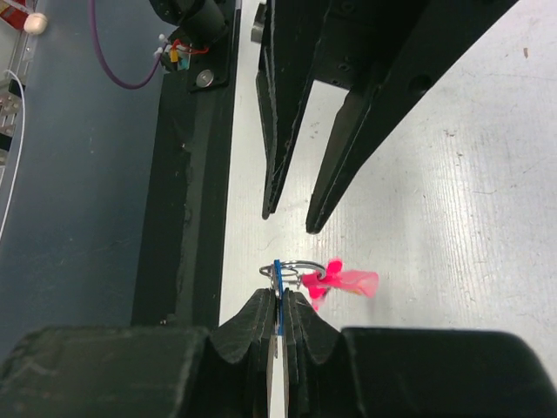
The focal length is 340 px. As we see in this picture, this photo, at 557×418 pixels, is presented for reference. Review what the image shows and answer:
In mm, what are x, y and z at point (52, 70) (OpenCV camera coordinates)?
(-444, -272, 671)

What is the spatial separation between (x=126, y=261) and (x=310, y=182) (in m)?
0.27

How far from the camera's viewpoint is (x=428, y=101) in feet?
1.19

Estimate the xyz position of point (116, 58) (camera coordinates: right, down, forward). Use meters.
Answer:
(-0.267, -0.247, 0.564)

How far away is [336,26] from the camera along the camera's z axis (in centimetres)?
12.3

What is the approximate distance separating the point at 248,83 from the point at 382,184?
24.1 cm

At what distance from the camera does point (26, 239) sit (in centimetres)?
56.9

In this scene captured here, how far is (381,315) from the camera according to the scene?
32.6 centimetres

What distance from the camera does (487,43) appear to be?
0.35 metres

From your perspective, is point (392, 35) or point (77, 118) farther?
point (77, 118)

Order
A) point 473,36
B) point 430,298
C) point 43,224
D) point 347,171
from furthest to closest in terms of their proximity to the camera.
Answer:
1. point 43,224
2. point 430,298
3. point 347,171
4. point 473,36

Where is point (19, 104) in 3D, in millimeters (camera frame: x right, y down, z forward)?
(-492, -198, 647)

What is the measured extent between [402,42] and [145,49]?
544 mm

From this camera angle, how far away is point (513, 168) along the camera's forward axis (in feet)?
1.01

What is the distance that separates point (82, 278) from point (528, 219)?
0.54 meters

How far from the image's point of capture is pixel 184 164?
474 mm

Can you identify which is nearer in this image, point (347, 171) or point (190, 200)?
point (347, 171)

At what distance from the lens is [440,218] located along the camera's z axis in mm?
325

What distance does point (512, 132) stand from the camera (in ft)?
1.04

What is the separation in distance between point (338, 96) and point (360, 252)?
0.19 m

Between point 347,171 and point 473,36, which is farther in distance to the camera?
point 347,171

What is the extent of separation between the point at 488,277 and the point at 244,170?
29.3 centimetres

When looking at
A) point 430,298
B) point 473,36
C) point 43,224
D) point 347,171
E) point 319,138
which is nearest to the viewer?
point 473,36
